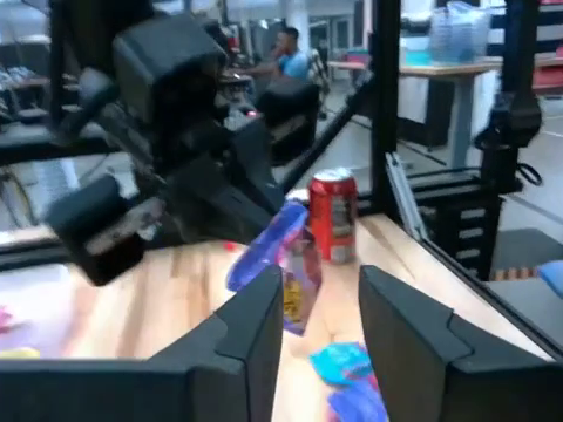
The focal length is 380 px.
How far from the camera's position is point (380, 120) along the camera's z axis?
60.2 centimetres

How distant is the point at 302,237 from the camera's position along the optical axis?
0.635 feet

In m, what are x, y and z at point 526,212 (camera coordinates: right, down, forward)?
(1.615, 0.012, 2.466)

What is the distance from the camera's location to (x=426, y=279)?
0.473 meters

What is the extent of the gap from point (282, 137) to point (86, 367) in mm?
251

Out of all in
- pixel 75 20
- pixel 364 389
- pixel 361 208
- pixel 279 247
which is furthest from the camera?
pixel 361 208

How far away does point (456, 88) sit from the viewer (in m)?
2.123

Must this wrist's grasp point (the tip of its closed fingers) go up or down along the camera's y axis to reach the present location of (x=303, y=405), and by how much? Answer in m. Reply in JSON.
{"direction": "down", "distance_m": 0.144}

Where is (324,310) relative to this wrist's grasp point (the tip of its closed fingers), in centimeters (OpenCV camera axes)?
(3.7, 9.3, 32.5)

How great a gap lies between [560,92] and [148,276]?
525.8cm

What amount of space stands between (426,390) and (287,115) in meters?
0.224

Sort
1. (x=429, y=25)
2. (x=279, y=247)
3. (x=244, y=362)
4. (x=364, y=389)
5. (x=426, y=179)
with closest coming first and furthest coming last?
1. (x=244, y=362)
2. (x=279, y=247)
3. (x=364, y=389)
4. (x=426, y=179)
5. (x=429, y=25)

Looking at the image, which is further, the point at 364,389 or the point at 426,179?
the point at 426,179

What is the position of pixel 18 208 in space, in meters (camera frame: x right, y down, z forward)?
(-0.723, -0.008, 1.046)

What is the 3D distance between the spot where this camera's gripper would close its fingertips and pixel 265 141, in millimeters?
138

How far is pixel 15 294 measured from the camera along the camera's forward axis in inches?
17.42

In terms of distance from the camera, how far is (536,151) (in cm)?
340.1

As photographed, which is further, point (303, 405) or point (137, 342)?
point (137, 342)

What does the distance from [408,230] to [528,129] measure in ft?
0.938

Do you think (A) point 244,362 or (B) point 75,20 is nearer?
(A) point 244,362

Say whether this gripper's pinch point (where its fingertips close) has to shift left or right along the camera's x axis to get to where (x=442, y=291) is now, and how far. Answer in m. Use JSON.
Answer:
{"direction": "right", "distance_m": 0.180}

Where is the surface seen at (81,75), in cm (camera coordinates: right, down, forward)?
(-12.7, -8.6, 24.2)

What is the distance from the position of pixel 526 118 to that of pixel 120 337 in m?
0.695

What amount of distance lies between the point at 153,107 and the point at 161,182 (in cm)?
4.1

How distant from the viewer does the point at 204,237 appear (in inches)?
9.61

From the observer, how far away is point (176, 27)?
198 millimetres

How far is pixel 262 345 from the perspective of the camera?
69 millimetres
